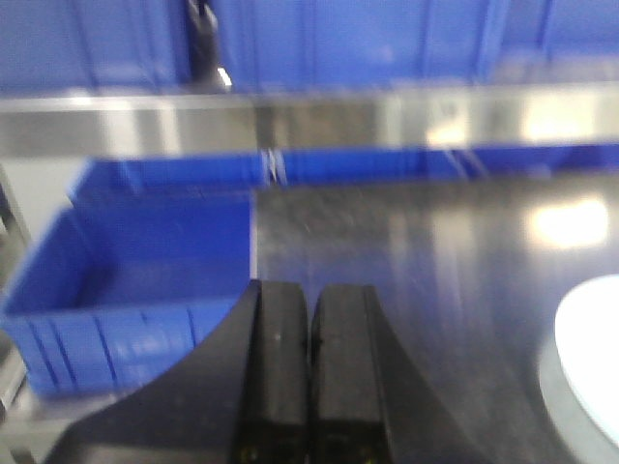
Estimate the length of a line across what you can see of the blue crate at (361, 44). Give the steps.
Actual span ≈ 30.1 cm
Opposite edges: (220, 44), (500, 44)
Span in pixels = 500 - 220 = 280 px
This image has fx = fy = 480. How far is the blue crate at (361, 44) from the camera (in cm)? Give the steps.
Distance from the camera = focal length · actual span / span in pixels = 480 · 30.1 / 280 = 51.6 cm
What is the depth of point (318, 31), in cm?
49.0
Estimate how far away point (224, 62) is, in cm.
51.1
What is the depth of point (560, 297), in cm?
38.9
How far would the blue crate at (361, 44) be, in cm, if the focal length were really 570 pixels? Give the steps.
Distance from the camera = focal length · actual span / span in pixels = 570 · 30.1 / 280 = 61.3 cm
